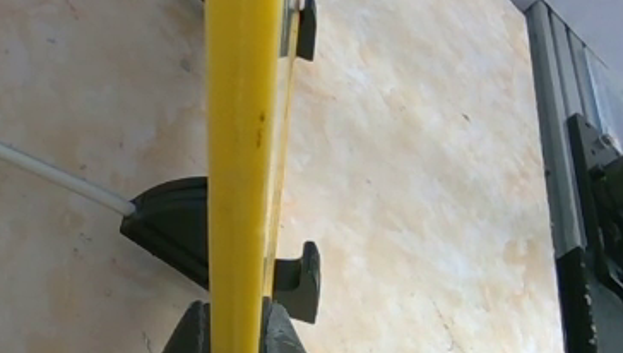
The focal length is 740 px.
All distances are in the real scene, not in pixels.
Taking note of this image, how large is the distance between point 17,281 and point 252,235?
145 mm

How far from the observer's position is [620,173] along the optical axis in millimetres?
567

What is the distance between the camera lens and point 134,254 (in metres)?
0.242

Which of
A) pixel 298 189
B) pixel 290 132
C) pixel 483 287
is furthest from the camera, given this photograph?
pixel 483 287

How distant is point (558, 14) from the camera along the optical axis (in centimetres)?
84.8

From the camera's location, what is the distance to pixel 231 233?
0.085m

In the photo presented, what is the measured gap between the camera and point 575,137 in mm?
620

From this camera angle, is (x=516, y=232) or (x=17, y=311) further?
(x=516, y=232)

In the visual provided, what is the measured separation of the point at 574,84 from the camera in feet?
2.428

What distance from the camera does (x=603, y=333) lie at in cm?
46.1

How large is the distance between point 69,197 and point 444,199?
0.242 metres

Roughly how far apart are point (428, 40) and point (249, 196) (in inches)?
18.91

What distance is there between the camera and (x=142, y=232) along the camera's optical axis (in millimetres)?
237

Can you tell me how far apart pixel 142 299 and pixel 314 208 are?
0.114 meters

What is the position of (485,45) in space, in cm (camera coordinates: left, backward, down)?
(-14.0, -63.3, -10.6)

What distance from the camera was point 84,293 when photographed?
0.219m

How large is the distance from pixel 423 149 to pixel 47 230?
263mm

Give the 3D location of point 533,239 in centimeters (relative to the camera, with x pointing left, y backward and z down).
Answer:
(-13.8, -48.0, 4.0)

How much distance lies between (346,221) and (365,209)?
0.067 ft

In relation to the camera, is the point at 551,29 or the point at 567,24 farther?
the point at 567,24

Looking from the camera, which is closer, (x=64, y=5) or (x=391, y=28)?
(x=64, y=5)

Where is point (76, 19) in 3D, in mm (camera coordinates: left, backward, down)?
(93, -287, -61)

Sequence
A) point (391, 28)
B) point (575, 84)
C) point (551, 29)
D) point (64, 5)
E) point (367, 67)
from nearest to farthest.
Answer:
point (64, 5) < point (367, 67) < point (391, 28) < point (575, 84) < point (551, 29)
